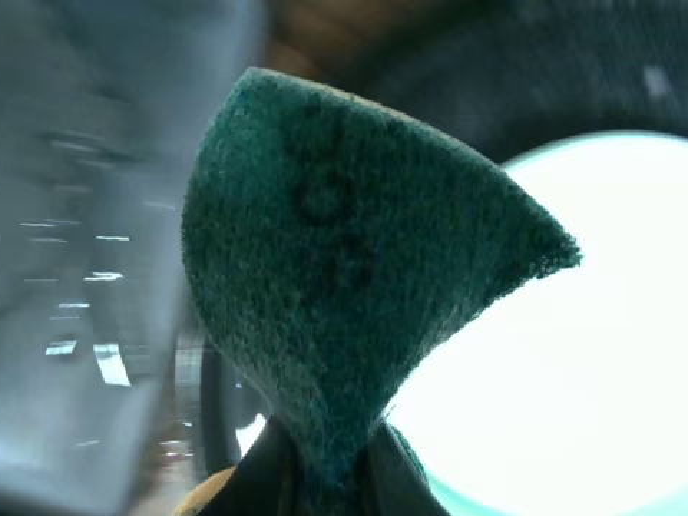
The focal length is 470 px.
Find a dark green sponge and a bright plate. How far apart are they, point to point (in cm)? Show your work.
Dark green sponge: at (344, 273), depth ≈ 7.1 cm
Bright plate: at (609, 316), depth ≈ 19.7 cm
Difference in the image plane ≈ 12.0 cm
Depth difference = 19.7 - 7.1 = 12.6 cm
Distance = √(difference in the image plane² + depth difference²) = √(12.0² + 12.6²) = 17.4 cm
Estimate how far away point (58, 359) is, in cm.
19.4
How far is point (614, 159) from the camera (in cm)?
18.2
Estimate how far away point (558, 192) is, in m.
0.184
